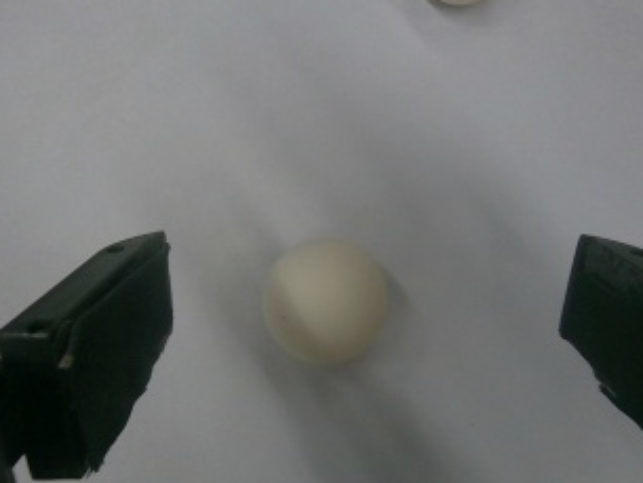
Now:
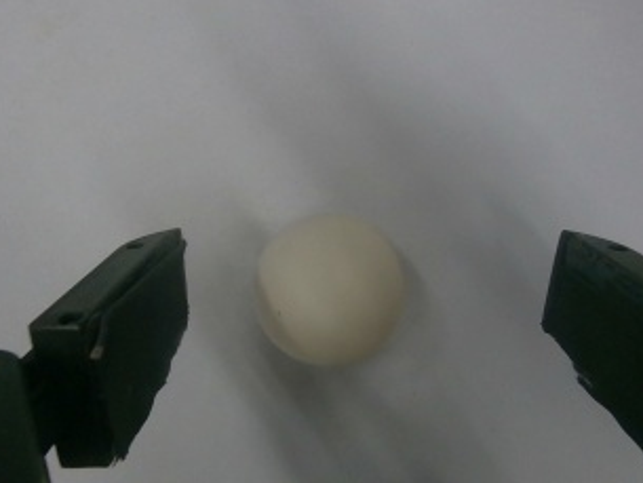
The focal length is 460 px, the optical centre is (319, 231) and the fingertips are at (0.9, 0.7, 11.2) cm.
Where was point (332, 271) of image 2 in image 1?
[326, 281]
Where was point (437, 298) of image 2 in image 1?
[422, 310]
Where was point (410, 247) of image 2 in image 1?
[395, 266]
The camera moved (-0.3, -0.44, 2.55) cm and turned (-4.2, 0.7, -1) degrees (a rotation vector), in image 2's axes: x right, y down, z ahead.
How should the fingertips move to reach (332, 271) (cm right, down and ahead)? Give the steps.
Match in image 1: (326, 281)
Lens distortion: small
With the camera's turn undone = (326, 281) rotated by (4.2, -0.7, 1) degrees = (320, 247)
Shift in y = 247 - 271 = -24 px
Pixels from centre = 247 - 231 = 16 px
Depth = (focal length * move down - pixels from centre * move ahead) / shift = (460 * (-0.44) - 16 * 2.55) / (-24) = (-202.4 - 40.8) / (-24) = -243.2 / (-24) = 10.1 cm
Right of the camera = (x - centre x) * depth / focal length = (332 - 319) * 10.1 / 460 = 0.3 cm
Down from the camera = (y - centre y) * depth / focal length = (271 - 231) * 10.1 / 460 = 0.9 cm
From the fingertips = (right, down, depth) - fingertips = (0.3, 0.9, 10.1) - (0.9, 0.7, 11.2) = (-0.6, 0.2, -1.1) cm
Would the fingertips close on that exact spot? yes
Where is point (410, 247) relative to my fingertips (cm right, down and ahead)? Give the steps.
Match in image 1: (395, 266)
Lens distortion: small
With the camera's turn undone = (395, 266) rotated by (4.2, -0.7, 1) degrees = (389, 233)
Shift in x = 389 - 410 = -21 px
Pixels from centre = 389 - 319 = 70 px
Depth = (focal length * move right - pixels from centre * move ahead) / shift = (460 * (-0.3) - 70 * 2.55) / (-21) = (-138 - 178.5) / (-21) = -316.5 / (-21) = 15.1 cm
Right of the camera = (x - centre x) * depth / focal length = (410 - 319) * 15.1 / 460 = 3.0 cm
Down from the camera = (y - centre y) * depth / focal length = (247 - 231) * 15.1 / 460 = 0.5 cm
From the fingertips = (right, down, depth) - fingertips = (3.0, 0.5, 15.1) - (0.9, 0.7, 11.2) = (2.1, -0.2, 3.9) cm
Would the fingertips close on that exact spot? no
